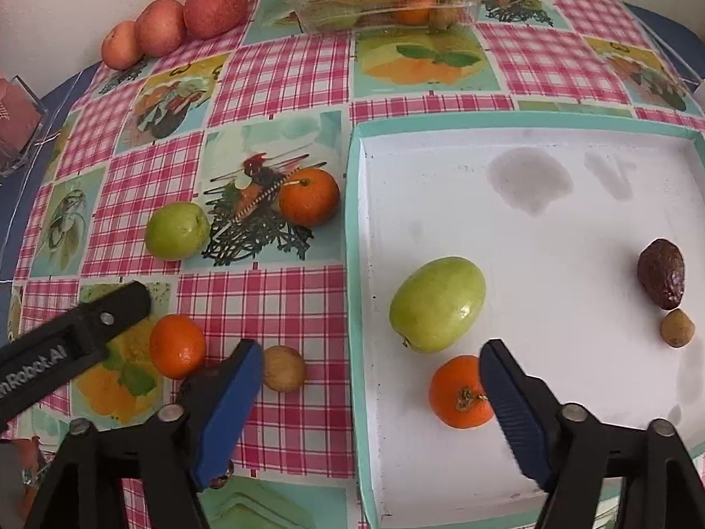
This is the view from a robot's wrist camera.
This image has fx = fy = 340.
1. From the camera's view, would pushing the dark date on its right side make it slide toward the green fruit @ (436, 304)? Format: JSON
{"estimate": "yes"}
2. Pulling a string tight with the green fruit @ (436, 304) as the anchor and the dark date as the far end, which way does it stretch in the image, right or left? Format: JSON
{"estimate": "right"}
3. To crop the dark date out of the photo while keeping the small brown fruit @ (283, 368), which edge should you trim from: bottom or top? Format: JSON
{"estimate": "top"}
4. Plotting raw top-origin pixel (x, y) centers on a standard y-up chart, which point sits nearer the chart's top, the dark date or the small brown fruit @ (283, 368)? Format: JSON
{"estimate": "the small brown fruit"}
